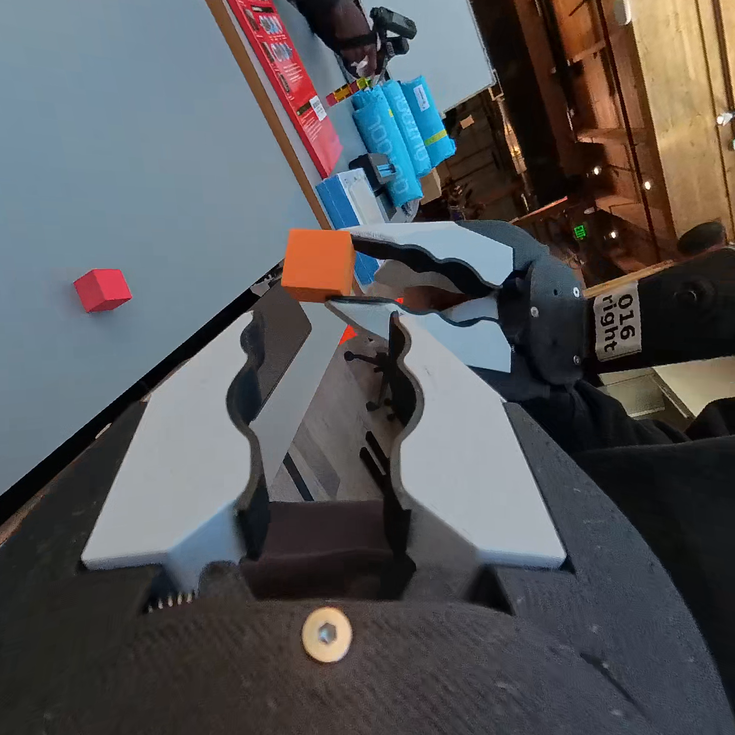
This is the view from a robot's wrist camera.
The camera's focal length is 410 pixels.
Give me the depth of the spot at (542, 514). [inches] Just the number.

2.9

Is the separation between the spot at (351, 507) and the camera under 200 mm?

No

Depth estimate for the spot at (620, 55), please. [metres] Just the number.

4.549

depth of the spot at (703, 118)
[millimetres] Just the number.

4257

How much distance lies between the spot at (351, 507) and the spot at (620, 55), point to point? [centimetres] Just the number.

603.6

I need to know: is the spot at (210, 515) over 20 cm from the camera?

No

